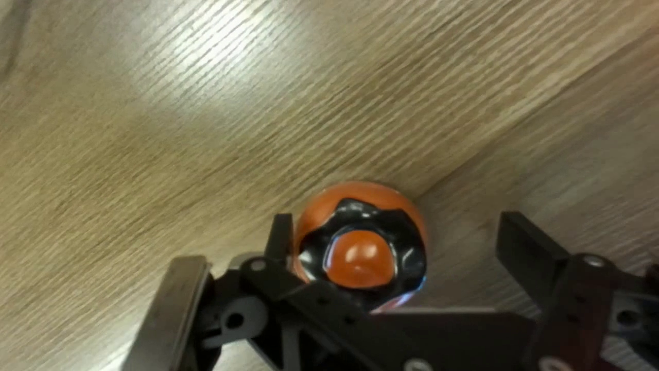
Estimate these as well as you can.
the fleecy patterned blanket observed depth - no fleecy patterned blanket in this image
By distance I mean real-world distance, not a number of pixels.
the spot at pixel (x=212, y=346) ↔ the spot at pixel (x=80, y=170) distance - 14.8cm
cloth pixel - not in view
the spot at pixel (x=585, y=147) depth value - 16.7cm
